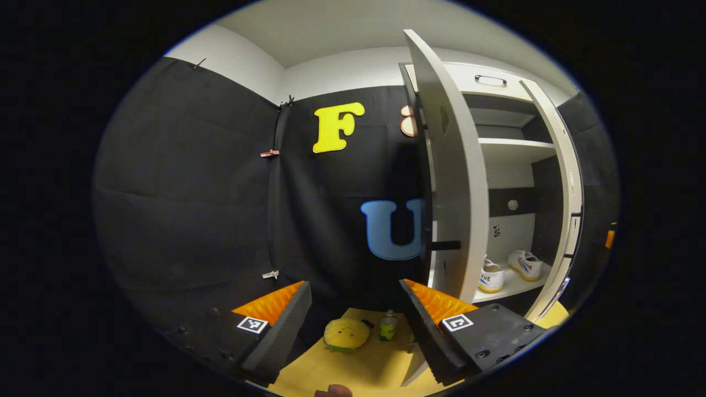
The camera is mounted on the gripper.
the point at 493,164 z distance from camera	49.6 cm
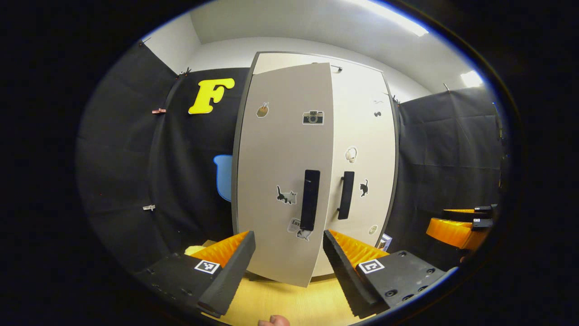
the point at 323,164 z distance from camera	29.3 cm
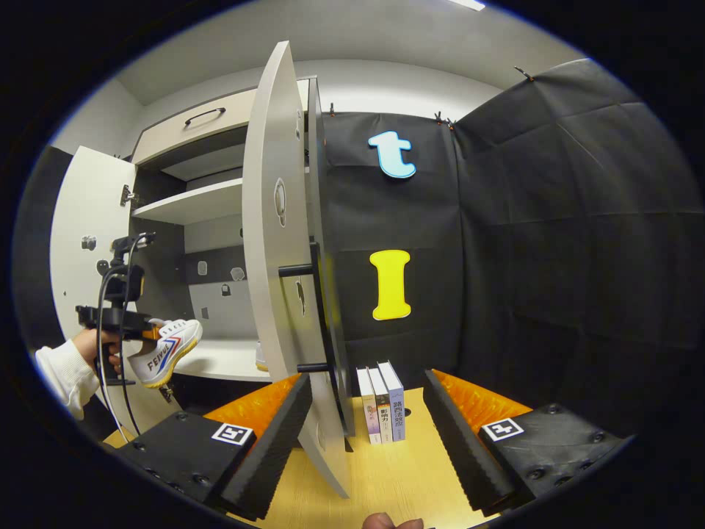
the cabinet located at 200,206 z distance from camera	49.5 cm
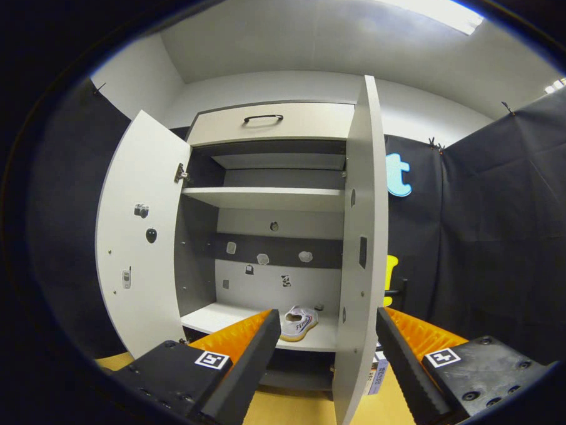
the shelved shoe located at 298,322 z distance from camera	46.0 cm
